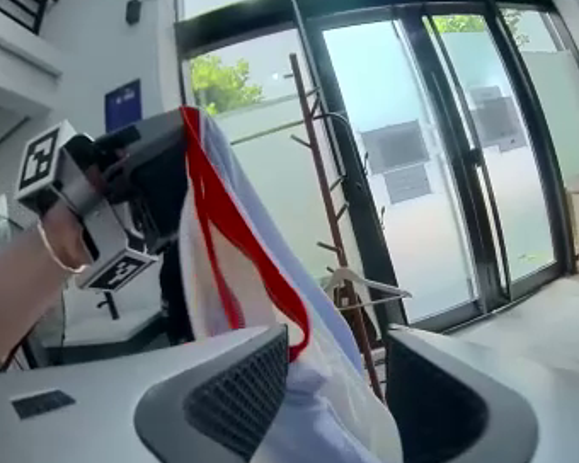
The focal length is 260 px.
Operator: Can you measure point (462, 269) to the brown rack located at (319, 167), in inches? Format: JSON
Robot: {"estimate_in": 54.1}
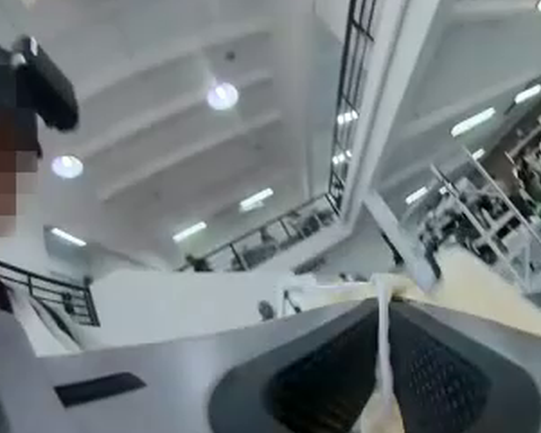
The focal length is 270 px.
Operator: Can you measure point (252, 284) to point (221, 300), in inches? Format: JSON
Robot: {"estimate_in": 24.5}
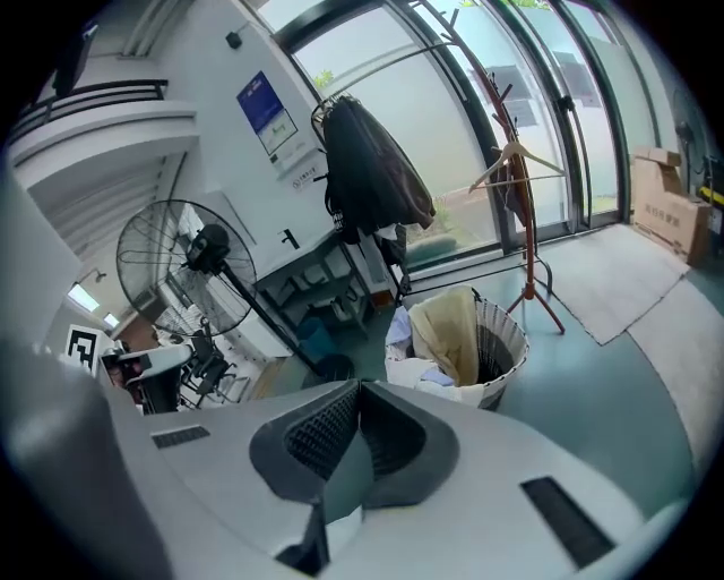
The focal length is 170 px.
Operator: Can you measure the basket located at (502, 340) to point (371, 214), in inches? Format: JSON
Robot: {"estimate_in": 29.5}
